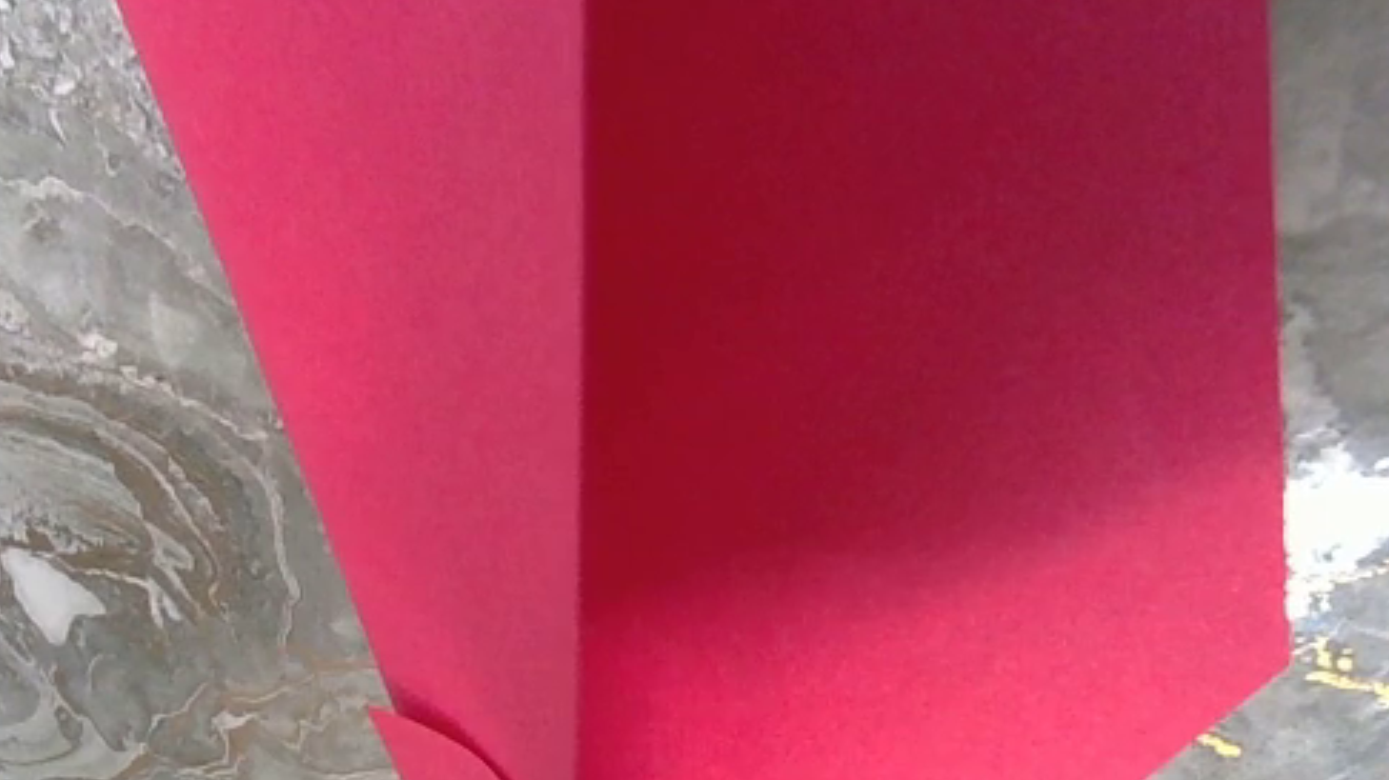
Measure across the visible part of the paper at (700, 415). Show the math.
Actual size ≈ 9.9 cm
Endpoints: (287, 415), (1278, 415)
Size in the image = 1278 − 287 = 991 px
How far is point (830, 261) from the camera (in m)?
0.091
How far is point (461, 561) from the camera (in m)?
0.130
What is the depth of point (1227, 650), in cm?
9.5
